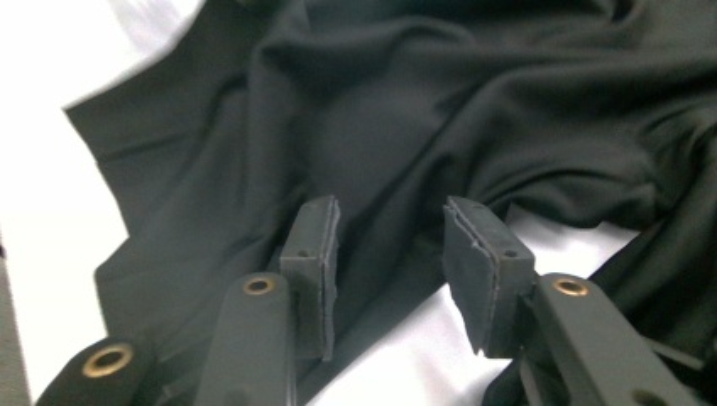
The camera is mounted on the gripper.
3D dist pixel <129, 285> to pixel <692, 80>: 22.4 cm
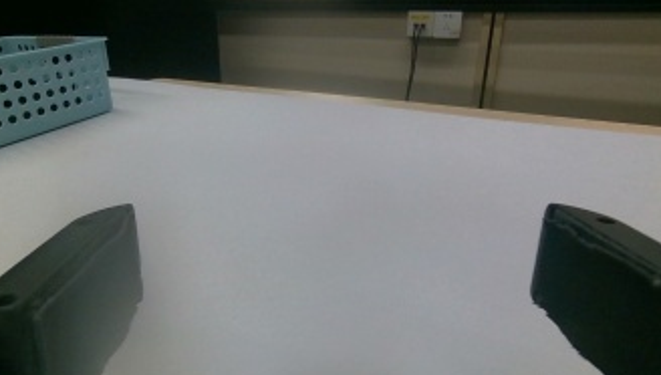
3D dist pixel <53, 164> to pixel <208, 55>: 113.8 cm
